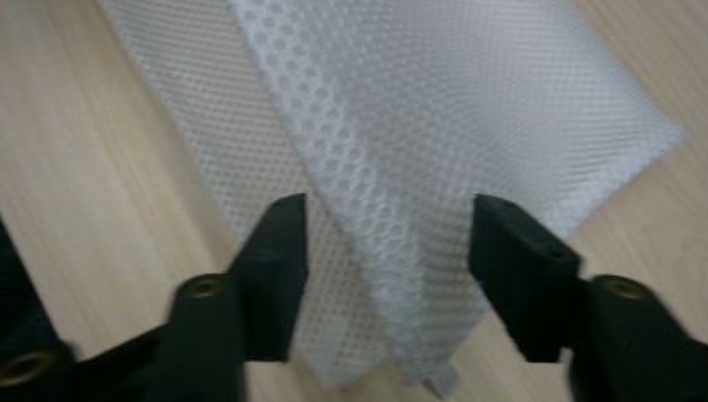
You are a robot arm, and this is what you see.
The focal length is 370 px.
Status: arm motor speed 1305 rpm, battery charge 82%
Q: the depth at pixel (43, 293)? Reply in plain English.
A: About 141 mm.
Q: Hey, which is nearer the camera, the spot located at (406, 149) or the tabletop located at (98, 166)? Reply in plain English.
A: I'd say the spot located at (406, 149).
Q: How far apart, point to point, are the tabletop located at (98, 166) and the spot located at (406, 149)? Reply in plain English.
A: Somewhere around 131 mm.
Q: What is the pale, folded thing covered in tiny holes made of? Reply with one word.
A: Mesh
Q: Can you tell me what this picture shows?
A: A black two-fingered gripper is positioned over a piece of white mesh fabric lying folded on a light wood-grain surface.
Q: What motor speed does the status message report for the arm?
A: The arm motor speed is reported as 1305 rpm.
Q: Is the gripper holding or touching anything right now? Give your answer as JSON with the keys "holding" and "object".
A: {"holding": false, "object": null}
